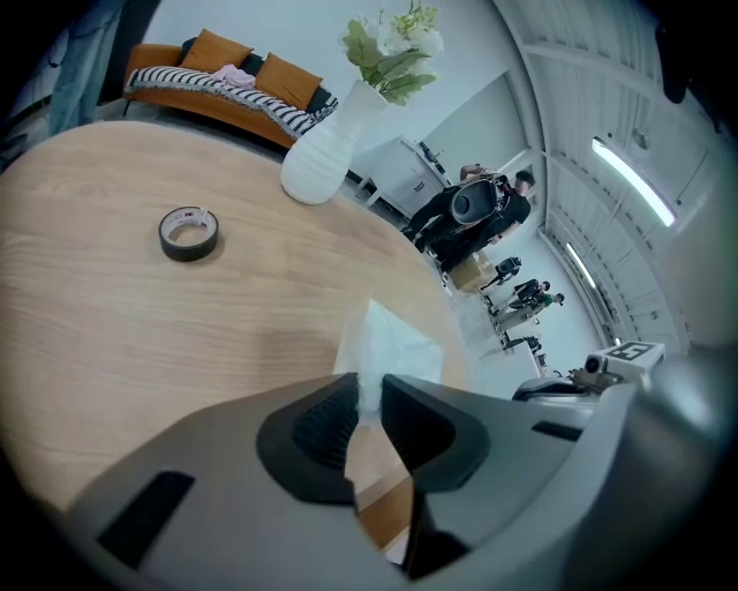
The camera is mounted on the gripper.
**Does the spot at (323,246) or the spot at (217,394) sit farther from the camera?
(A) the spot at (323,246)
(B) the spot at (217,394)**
A

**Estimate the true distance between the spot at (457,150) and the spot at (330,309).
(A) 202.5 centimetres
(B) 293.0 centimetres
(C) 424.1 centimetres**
B

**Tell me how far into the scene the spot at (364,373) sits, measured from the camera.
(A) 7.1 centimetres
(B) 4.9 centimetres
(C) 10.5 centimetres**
C

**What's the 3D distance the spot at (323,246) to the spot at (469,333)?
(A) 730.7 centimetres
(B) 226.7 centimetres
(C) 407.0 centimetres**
B

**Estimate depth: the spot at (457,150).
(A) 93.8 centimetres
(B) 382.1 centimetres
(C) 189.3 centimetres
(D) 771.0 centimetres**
C

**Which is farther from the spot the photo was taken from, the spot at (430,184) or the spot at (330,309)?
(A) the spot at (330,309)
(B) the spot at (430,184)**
B

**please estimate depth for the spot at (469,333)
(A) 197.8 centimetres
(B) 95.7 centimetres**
A

